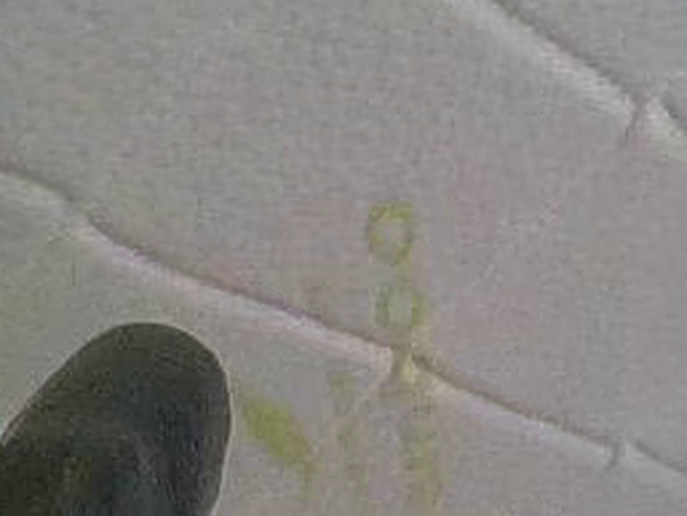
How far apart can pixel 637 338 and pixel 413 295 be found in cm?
7.0

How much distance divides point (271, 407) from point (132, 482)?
201 millimetres

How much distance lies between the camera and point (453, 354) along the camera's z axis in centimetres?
27.9

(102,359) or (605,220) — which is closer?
(102,359)

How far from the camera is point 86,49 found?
0.682 ft

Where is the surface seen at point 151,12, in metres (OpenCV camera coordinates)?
(-0.034, -0.044, 0.206)

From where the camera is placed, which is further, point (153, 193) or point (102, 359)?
point (153, 193)

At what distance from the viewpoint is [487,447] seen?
0.306 metres

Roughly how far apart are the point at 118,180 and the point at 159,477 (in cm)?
15.1

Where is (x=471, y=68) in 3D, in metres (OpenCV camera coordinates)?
(0.027, -0.039, 0.225)

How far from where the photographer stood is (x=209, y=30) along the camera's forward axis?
210mm

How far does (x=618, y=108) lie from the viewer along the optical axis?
239mm

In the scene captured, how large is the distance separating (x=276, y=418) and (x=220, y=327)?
0.119ft

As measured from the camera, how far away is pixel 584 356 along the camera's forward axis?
0.950 feet

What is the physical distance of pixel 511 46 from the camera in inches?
8.82

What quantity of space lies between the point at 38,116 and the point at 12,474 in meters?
0.149

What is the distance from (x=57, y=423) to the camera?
0.272 feet

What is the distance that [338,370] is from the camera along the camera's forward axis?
0.899 ft

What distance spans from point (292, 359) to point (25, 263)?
0.067 metres

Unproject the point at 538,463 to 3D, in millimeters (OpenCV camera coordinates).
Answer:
(58, 61, 315)
